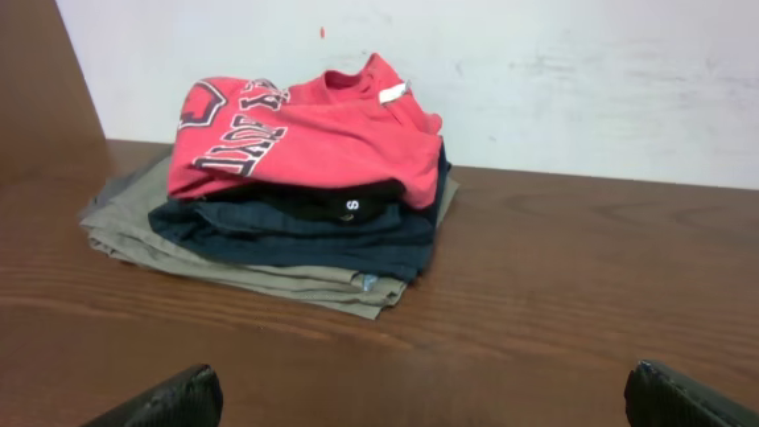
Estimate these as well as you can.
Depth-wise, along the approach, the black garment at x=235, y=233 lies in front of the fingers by 9.7 inches.
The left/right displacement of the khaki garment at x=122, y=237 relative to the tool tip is 10.5 inches to the left.
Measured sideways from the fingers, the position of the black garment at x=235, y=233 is 6.2 inches to the left.
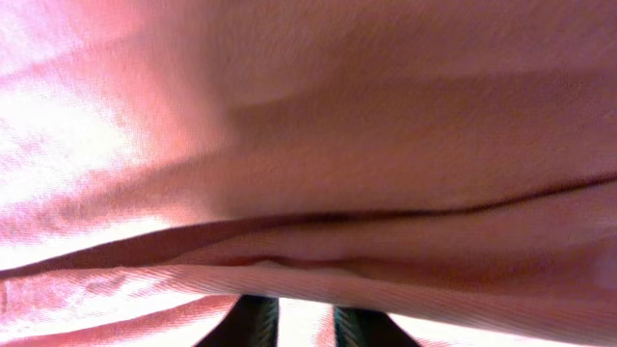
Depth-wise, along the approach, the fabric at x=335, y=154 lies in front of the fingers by 0.4 inches.
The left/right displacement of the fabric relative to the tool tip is 0.3 inches to the right.
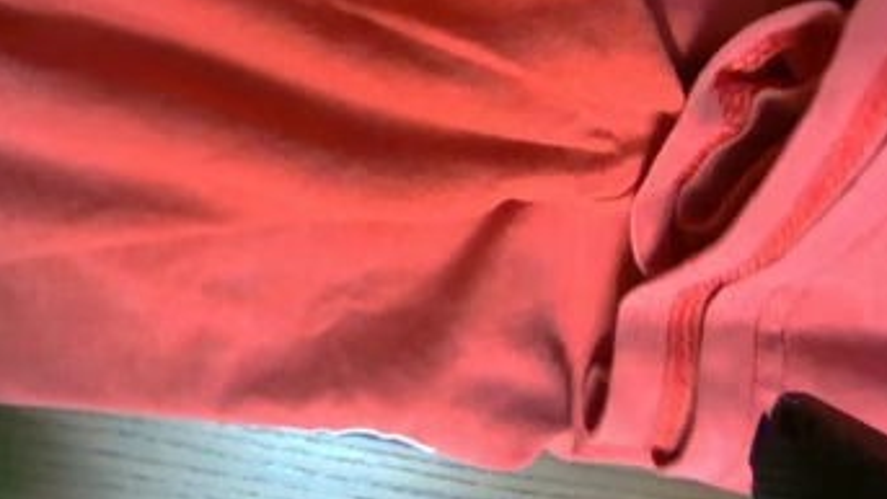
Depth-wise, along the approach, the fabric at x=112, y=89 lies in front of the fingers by 3.2 inches.
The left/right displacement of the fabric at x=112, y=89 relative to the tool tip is 2.0 inches to the left.
